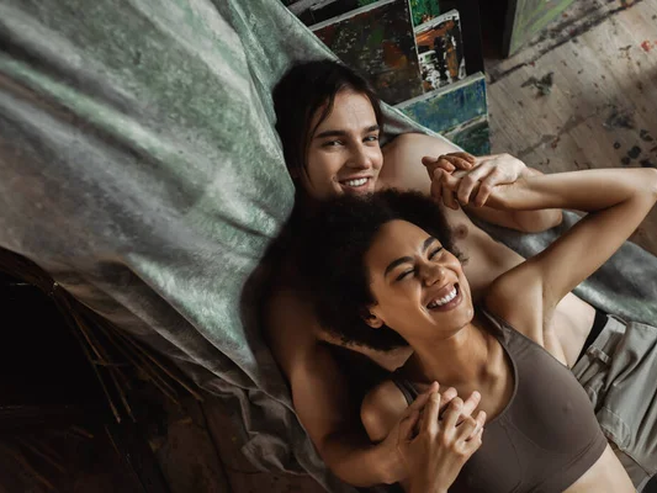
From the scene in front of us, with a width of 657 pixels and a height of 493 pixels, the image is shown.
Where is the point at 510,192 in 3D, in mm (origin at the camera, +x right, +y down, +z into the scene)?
(420, -123, 1525)

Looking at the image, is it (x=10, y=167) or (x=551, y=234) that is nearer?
(x=10, y=167)

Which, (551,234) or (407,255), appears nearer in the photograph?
(407,255)

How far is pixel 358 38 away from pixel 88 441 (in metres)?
1.44

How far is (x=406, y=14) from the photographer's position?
1793mm

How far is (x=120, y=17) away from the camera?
108 cm

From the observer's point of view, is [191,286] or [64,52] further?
[191,286]

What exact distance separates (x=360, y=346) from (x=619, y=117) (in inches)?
53.4

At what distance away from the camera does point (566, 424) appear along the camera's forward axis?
57.2 inches

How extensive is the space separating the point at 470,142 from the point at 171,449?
1.47 meters

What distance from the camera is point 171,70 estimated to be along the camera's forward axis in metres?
1.16

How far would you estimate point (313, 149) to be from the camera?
164cm

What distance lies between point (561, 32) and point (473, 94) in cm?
62

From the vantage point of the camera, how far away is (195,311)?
4.69 feet

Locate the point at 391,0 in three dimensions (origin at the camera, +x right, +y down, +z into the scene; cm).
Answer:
(17, -65, 174)

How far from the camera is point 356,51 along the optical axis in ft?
6.16

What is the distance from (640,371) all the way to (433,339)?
24.5 inches

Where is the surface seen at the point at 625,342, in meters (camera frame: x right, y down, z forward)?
(0.75, 0.24, 1.69)

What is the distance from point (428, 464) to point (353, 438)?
289 millimetres

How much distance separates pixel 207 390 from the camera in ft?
6.87

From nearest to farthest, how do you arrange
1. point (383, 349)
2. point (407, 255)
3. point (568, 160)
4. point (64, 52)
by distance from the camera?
point (64, 52)
point (407, 255)
point (383, 349)
point (568, 160)

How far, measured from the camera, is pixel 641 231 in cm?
221

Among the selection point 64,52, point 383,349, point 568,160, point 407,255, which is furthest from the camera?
point 568,160
